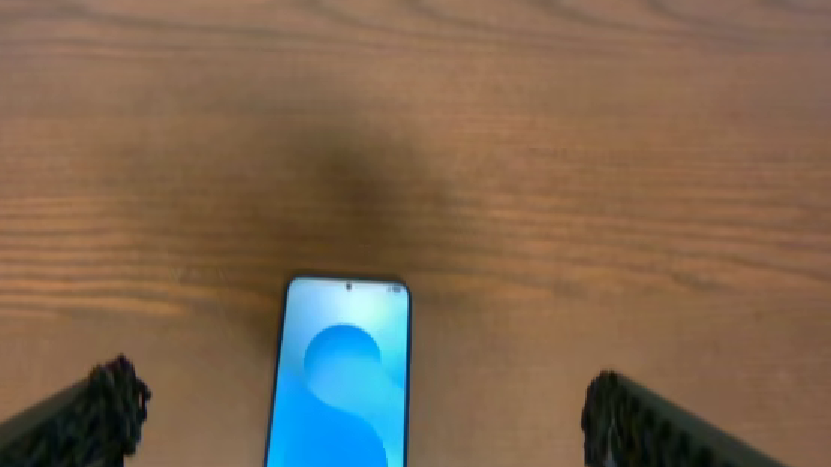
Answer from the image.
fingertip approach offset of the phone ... 5.1 in
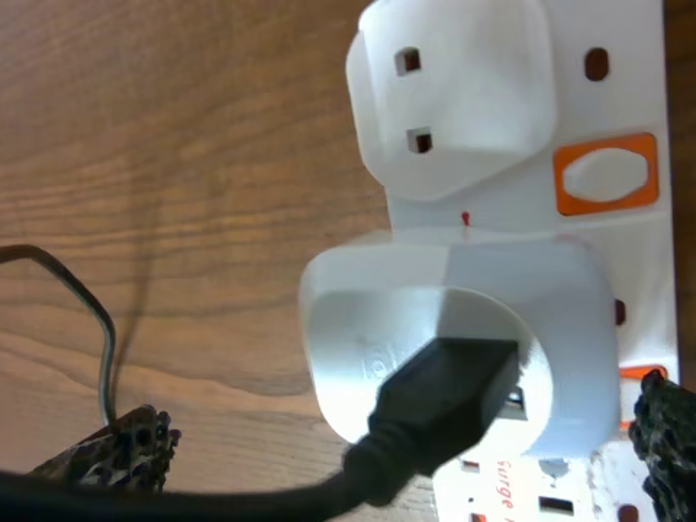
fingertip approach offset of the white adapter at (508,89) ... 1.4 in
